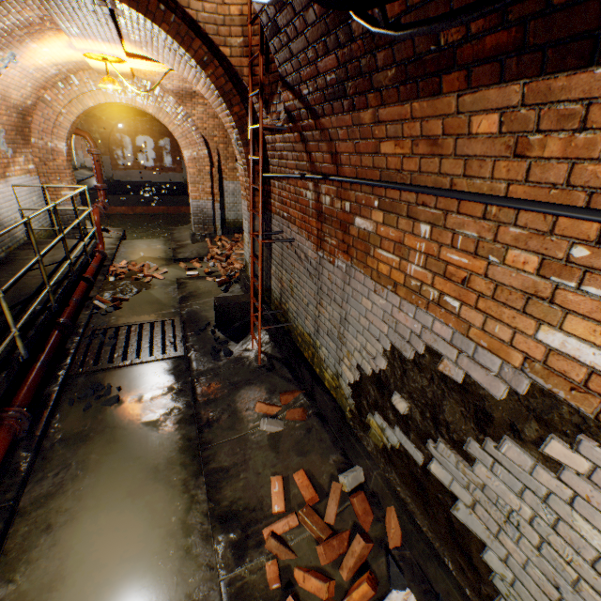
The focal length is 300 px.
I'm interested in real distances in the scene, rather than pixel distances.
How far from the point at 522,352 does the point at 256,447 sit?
2857 millimetres

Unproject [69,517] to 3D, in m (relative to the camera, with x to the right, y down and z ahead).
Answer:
(-2.15, 2.02, 2.79)

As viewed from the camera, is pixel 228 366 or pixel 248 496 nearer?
pixel 248 496

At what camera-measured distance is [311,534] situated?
259 centimetres

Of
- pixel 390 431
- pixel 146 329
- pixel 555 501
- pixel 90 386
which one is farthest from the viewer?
pixel 146 329

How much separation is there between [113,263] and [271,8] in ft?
28.0

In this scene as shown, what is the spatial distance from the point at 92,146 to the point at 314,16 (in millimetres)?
9771

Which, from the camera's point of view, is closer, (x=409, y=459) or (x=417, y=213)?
(x=417, y=213)

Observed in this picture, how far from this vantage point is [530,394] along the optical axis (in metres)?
1.43

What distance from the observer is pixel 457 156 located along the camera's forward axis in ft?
5.00

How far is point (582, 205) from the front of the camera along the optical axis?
3.66 feet

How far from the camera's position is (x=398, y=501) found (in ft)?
7.89

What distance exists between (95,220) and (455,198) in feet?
30.3

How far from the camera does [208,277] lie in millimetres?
7785

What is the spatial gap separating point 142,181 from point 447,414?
25.1 meters

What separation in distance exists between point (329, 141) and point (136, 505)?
3859 mm

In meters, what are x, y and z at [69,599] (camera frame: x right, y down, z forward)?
(-1.76, 2.28, 2.29)

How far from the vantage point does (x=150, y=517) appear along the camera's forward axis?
2.83m

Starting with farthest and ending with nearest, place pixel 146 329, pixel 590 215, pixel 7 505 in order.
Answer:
pixel 146 329, pixel 7 505, pixel 590 215

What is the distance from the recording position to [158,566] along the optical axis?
251 cm

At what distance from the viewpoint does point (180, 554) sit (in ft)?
8.50

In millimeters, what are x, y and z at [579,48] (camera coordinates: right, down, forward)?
(903, -815, 971)

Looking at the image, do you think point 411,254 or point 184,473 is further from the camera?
point 184,473
